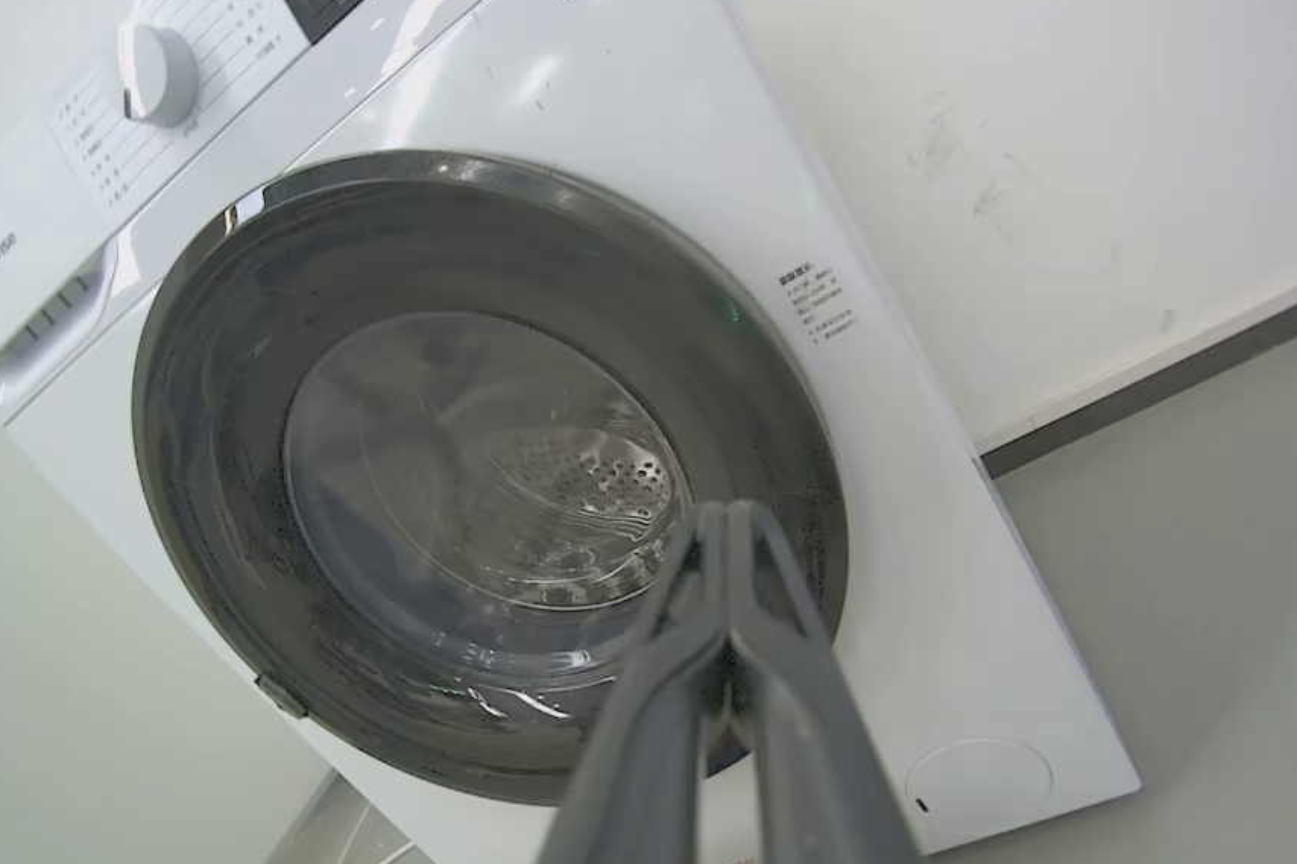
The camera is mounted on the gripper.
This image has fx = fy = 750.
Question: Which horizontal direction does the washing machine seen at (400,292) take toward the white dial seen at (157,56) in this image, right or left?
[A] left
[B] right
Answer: [A] left

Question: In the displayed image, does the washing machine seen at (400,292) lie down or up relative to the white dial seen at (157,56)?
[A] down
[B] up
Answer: [A] down

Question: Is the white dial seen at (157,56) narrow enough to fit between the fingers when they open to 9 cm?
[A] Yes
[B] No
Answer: [A] Yes

